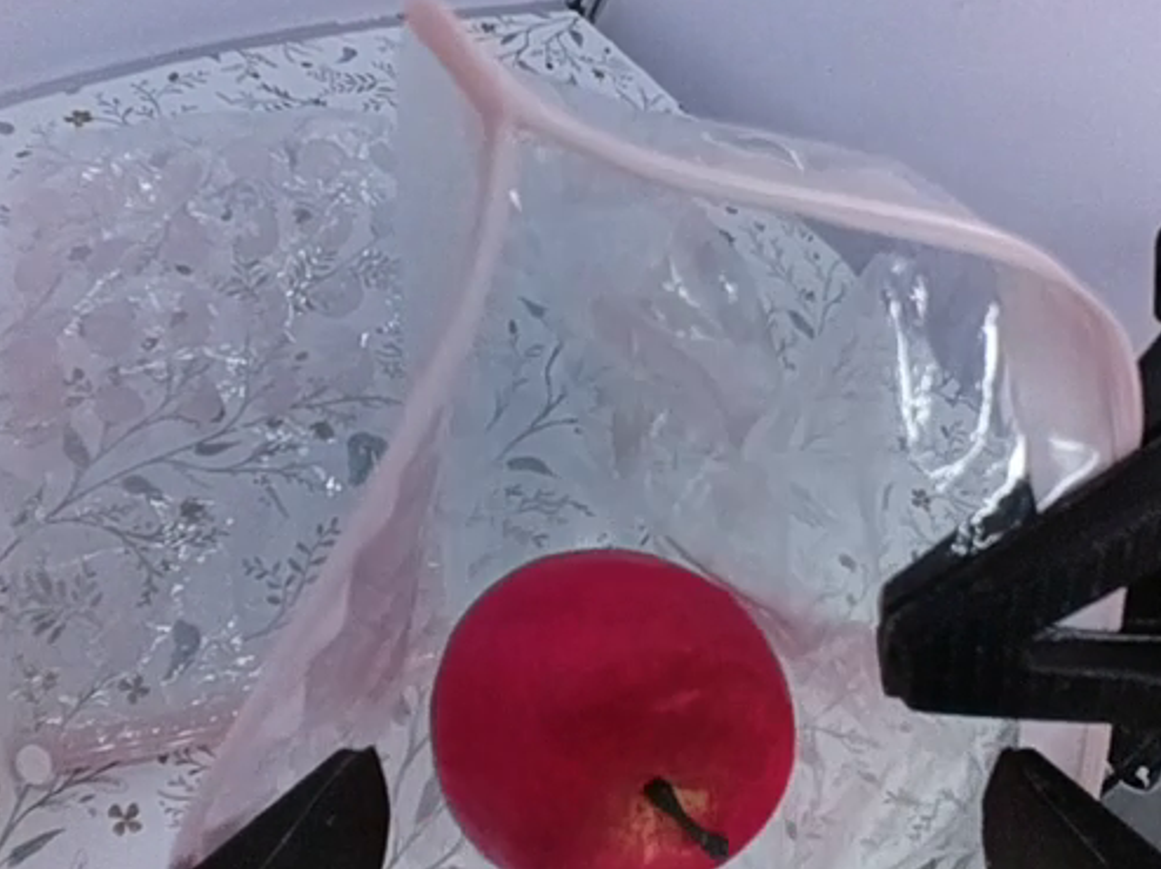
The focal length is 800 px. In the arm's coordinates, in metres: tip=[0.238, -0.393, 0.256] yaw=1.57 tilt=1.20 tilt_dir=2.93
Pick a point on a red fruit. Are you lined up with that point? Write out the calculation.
Red fruit: pixel (614, 715)
Going straight down, the gripper lands at: (557, 841)
Gap right in the image ≈ 0.005 m
Gap up in the image ≈ 0.021 m
Image right, in the arm's axes = (cos(yaw), sin(yaw)) = (cos(1.57), sin(1.57)) = (0.001, 1.000)
Image up, in the arm's axes = (-sin(yaw), cos(yaw)) = (-1.000, 0.001)
Move = gap right × image right + gap up × image up = 0.005 × (0.001, 1.000) + 0.021 × (-1.000, 0.001) = (-0.021, 0.005) m
Target = tip + move = (0.238, -0.393) + (-0.021, 0.005) = (0.217, -0.388) m
Length of the move = √((-0.021)² + 0.005²) = 0.022 m
Lined up (within 0.02 m)? 0.022 ≥ 0.02, so no
